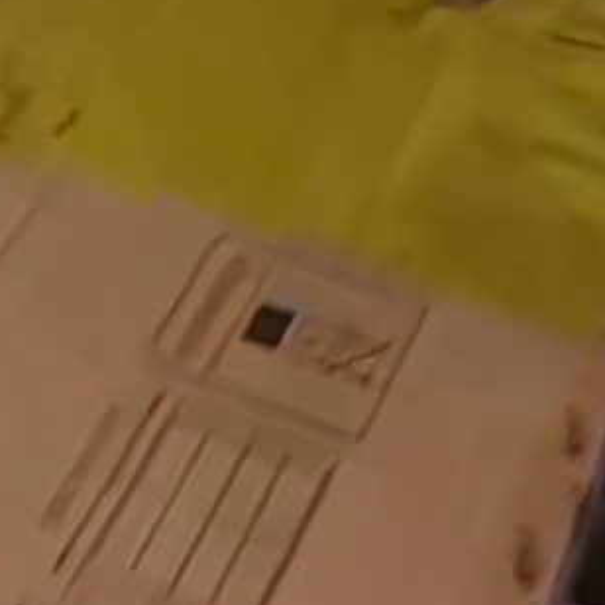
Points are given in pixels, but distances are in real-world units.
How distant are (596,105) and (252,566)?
271 millimetres

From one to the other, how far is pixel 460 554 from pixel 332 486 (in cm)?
5.1

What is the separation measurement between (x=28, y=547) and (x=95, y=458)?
0.134 ft

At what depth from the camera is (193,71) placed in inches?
24.45

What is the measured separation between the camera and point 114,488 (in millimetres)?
476

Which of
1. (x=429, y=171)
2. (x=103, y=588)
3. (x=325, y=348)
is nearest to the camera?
(x=103, y=588)

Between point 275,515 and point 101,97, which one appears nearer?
point 275,515

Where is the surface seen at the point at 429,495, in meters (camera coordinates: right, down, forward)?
(0.045, 0.068, 0.464)

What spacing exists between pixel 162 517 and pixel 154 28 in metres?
0.26

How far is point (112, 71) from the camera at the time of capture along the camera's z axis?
0.62 meters

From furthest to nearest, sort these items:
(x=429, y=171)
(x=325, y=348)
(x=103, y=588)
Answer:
(x=429, y=171) > (x=325, y=348) > (x=103, y=588)

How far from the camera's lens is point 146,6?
616 mm

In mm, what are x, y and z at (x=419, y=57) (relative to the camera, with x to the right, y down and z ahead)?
(55, -116, 615)

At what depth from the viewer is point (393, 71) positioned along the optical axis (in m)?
0.62

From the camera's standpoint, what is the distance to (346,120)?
626mm

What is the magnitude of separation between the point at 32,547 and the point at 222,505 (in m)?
0.07

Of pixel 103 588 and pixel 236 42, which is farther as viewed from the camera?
pixel 236 42

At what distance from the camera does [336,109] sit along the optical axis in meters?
0.62

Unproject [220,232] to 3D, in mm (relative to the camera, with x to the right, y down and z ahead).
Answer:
(-34, -29, 550)

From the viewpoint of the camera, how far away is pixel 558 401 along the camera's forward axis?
0.48m

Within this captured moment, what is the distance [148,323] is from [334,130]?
0.16m

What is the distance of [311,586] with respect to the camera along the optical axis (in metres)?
0.45
